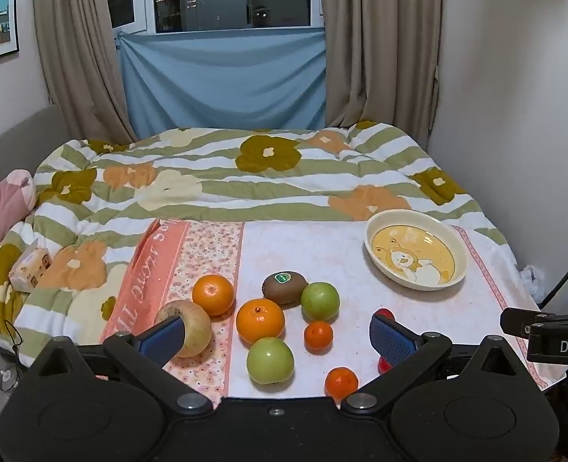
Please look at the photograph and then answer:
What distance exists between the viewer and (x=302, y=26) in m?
1.288

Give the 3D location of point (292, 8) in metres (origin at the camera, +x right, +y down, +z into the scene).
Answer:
(0.057, -1.234, 1.243)

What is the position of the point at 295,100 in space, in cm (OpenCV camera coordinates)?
(7.2, -75.6, 155.4)

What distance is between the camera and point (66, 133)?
1250 millimetres

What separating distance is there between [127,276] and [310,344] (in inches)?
10.97

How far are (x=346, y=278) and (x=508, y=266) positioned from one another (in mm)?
330

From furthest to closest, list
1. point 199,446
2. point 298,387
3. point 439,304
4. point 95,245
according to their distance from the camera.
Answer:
point 95,245
point 439,304
point 298,387
point 199,446

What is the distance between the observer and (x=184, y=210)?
0.913 meters

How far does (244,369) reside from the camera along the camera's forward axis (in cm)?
32.4

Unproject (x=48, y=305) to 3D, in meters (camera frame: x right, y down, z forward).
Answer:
(-0.626, 0.185, 0.554)

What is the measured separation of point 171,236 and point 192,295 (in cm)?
18.7

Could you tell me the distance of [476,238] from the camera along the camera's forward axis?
20.44 inches

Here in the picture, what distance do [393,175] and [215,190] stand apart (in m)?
0.651

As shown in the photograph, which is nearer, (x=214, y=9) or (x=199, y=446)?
(x=199, y=446)

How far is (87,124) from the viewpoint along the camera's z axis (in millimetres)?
1288

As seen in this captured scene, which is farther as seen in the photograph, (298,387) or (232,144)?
(232,144)

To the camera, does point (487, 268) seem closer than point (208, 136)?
Yes

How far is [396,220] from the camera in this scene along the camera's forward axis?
537 millimetres

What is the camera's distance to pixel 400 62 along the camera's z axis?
125.4 cm

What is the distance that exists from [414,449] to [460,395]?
2.3cm

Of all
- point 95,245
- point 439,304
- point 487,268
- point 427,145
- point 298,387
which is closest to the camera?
point 298,387

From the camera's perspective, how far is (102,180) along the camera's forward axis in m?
0.965

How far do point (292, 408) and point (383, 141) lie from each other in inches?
52.91
